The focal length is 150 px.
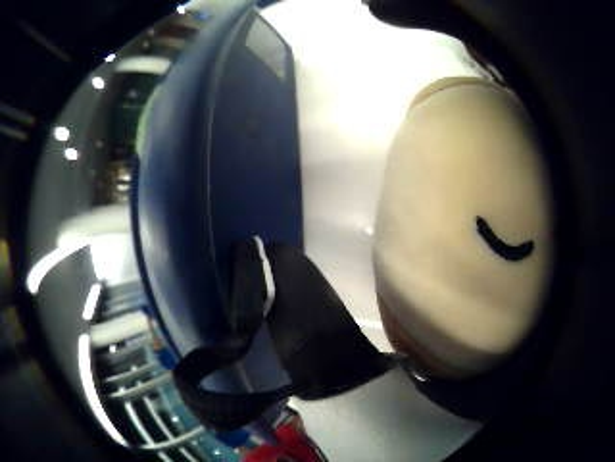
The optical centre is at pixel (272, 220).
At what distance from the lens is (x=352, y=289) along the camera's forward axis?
115 millimetres
